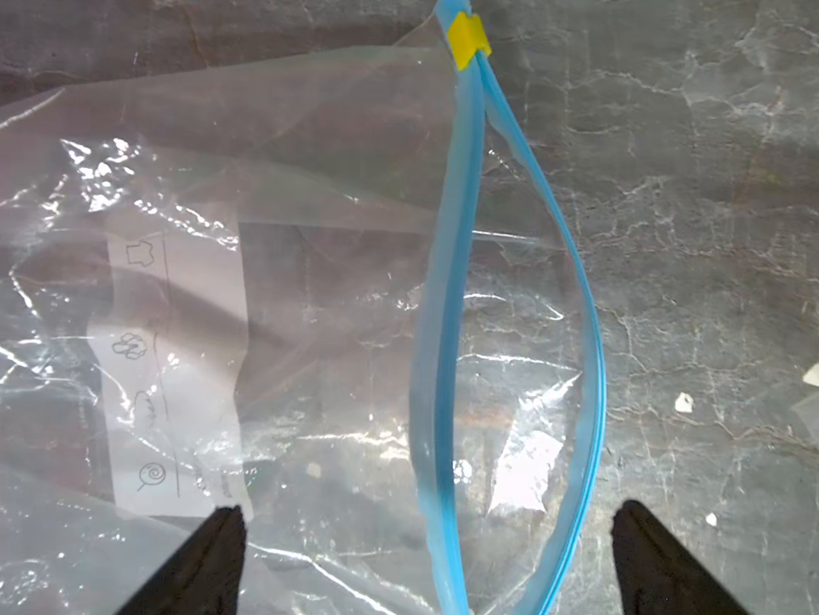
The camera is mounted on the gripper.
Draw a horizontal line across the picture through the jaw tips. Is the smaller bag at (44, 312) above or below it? In the picture, the smaller bag at (44, 312) is above the jaw tips.
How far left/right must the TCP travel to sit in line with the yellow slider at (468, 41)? The horizontal offset in the image from the tool tip to the yellow slider at (468, 41) is 1.3 cm to the right.
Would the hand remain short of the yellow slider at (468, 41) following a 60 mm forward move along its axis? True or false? true
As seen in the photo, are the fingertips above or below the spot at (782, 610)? In the photo, the fingertips are above the spot at (782, 610).
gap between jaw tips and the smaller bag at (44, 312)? Distance from the claw tips to the smaller bag at (44, 312) is estimated at 17.5 cm.
